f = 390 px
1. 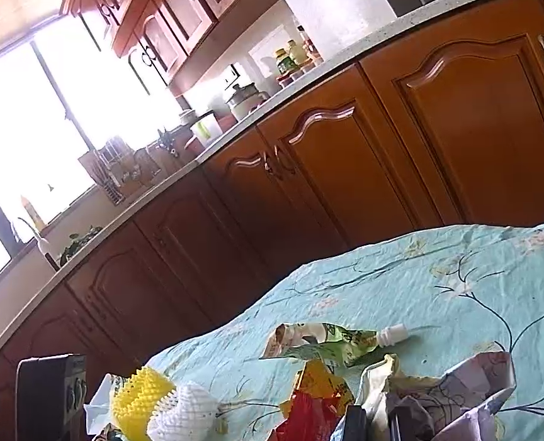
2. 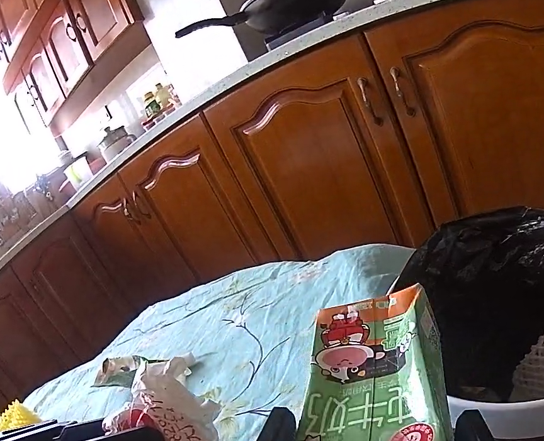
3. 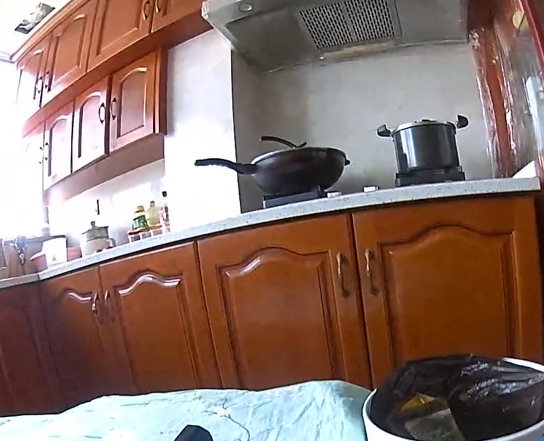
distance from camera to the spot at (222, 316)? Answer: 1.09 m.
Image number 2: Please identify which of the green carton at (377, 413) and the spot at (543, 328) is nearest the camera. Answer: The green carton at (377, 413).
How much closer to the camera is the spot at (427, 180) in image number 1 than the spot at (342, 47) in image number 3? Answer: 0.59 m.
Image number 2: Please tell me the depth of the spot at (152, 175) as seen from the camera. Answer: 1.21 m.
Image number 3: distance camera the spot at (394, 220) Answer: 0.91 m.
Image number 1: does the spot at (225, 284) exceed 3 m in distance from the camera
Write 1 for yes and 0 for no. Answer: 0
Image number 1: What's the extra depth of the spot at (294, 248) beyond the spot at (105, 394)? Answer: 0.98 m.
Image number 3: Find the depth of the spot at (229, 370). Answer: 1.09 m.
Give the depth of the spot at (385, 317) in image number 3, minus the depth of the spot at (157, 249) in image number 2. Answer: -0.47 m.
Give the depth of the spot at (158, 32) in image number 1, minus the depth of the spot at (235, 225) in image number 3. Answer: 0.70 m.
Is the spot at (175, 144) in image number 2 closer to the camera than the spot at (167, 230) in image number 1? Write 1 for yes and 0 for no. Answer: 1
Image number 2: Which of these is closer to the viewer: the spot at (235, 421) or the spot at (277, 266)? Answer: The spot at (235, 421).
